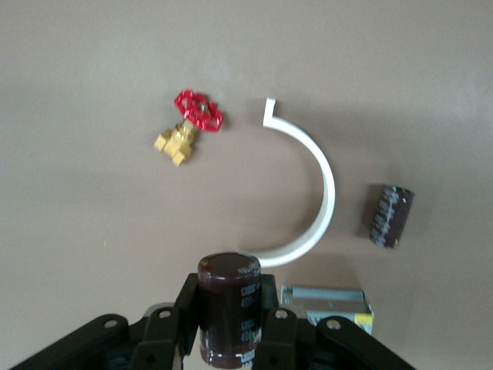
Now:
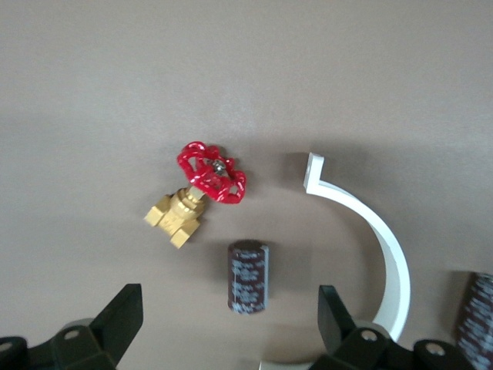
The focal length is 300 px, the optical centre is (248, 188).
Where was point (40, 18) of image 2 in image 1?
out of view
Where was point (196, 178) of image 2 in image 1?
[187, 114]
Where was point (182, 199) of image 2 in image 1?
[179, 130]
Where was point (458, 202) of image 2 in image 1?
[374, 134]
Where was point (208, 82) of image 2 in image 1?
[195, 46]
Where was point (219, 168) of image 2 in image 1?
[203, 107]
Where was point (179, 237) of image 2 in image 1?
[178, 158]
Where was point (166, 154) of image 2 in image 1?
[167, 100]
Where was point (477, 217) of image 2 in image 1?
[387, 145]
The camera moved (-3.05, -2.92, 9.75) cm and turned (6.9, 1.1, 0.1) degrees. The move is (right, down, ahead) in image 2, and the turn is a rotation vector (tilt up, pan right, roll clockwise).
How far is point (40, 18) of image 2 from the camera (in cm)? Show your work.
Match in image 1: out of view, so can't triangulate
Depth: about 21.6 cm
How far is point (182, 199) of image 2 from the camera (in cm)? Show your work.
Match in image 1: (179, 130)
Lens distortion: small
Corrected for the turn = (179, 130) rotated by (-6.9, -1.1, -0.1) degrees = (174, 167)
Shift in y = 167 - 199 = -32 px
Pixels from centre = 167 - 188 = -21 px
Depth = (focal length * move down - pixels from centre * move ahead) / shift = (300 * (-2.92) - (-21) * 9.75) / (-32) = (-876 - (-204.75)) / (-32) = -671.25 / (-32) = 21.0 cm
